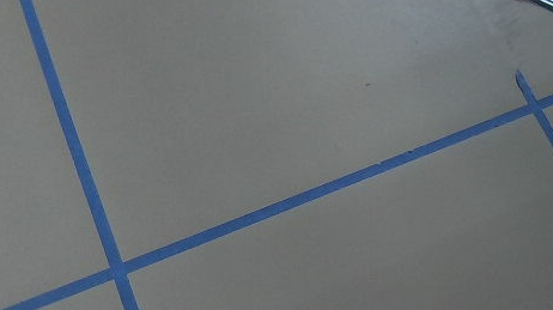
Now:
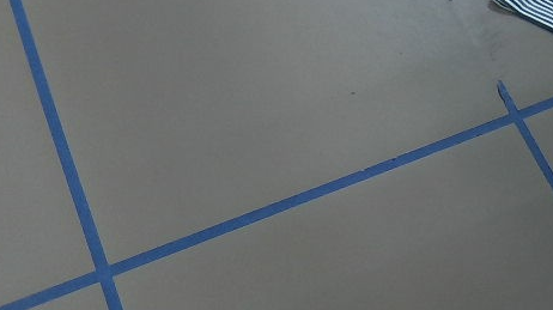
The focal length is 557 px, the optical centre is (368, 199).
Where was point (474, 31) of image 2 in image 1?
[491, 19]
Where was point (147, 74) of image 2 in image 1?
[158, 67]
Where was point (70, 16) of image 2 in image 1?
[78, 7]
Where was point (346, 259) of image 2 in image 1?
[363, 254]
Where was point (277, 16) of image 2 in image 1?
[289, 5]
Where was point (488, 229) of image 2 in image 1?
[508, 222]
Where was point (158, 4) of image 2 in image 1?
out of view
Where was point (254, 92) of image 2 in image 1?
[267, 84]
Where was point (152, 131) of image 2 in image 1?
[164, 124]
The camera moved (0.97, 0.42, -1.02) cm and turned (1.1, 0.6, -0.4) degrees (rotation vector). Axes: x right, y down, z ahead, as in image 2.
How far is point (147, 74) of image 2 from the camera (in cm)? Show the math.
Match in image 1: (158, 67)
Lens distortion: small
With the camera's turn undone = (158, 67) rotated by (-1.1, -0.6, 0.4) degrees = (153, 76)
Disparity in x = 153 - 147 = 6 px, too small to triangulate
Estimated depth ≈ 51.1 cm
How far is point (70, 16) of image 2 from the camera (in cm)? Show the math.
Match in image 1: (78, 7)
Lens distortion: small
With the camera's turn undone = (78, 7) rotated by (-1.1, -0.6, 0.4) degrees = (74, 16)
Disparity in x = 74 - 70 = 4 px, too small to triangulate
Estimated depth ≈ 51.9 cm
